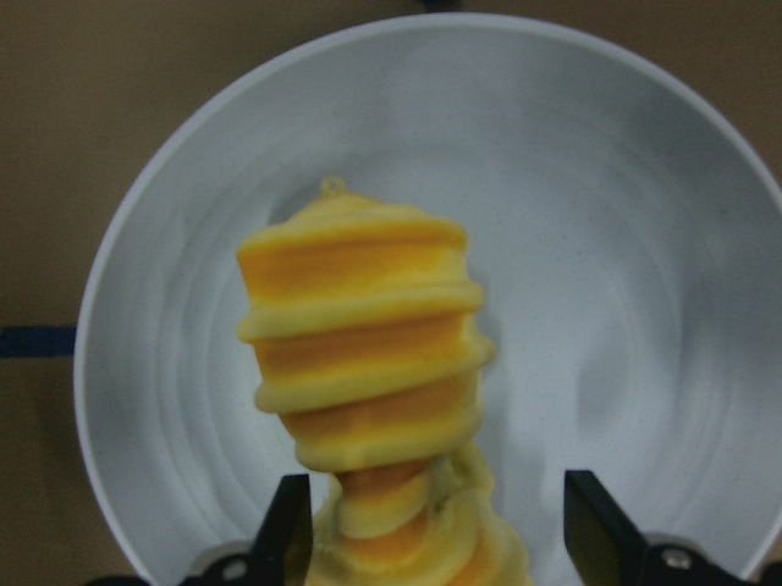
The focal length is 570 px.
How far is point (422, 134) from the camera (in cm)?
16.3
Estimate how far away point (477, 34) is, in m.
0.145
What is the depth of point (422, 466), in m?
0.134
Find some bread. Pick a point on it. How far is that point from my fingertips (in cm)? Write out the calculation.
Where the fingertips would meet: at (435, 497), depth ≈ 16.0 cm
Bread: at (361, 329), depth ≈ 12.9 cm
Ahead = object depth − fingertip depth = 12.9 − 16.0 = -3.1 cm
Right of the fingertips ≈ -1.9 cm
Down from the fingertips ≈ -4.9 cm
Straight-line distance = √(ahead² + right² + down²) = √((-3.1)² + (-1.9)² + (-4.9)²) = 6.1 cm
